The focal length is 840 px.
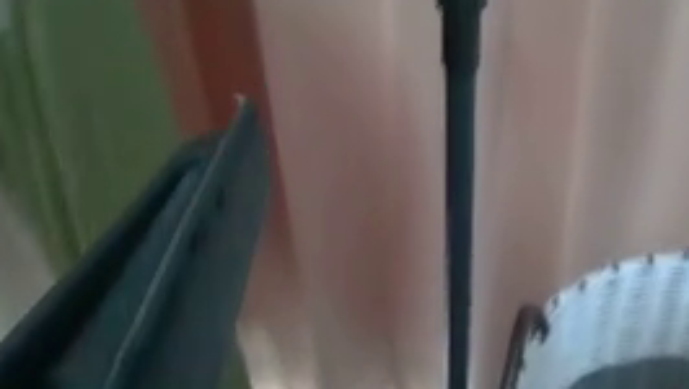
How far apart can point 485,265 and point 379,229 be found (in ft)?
0.407

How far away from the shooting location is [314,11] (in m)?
0.764

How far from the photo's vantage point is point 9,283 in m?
0.966

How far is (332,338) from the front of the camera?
102.7 centimetres

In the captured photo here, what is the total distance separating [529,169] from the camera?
88.6cm

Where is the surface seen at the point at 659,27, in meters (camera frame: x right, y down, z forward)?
(0.314, -0.168, 0.800)

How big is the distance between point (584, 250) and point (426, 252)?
6.96 inches

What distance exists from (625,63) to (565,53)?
6.9cm

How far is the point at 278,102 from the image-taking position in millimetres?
824

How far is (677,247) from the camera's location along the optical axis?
2.927ft

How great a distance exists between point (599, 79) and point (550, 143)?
0.090m

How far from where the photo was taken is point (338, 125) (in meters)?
0.841

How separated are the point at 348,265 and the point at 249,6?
32.8 cm

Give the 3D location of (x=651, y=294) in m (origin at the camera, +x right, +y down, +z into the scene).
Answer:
(0.295, 0.097, 0.774)

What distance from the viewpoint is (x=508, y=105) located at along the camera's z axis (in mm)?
848

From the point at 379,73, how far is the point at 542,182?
0.218 meters

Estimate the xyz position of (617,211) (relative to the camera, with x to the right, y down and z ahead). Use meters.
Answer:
(0.292, 0.019, 0.864)

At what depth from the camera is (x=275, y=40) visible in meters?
0.774
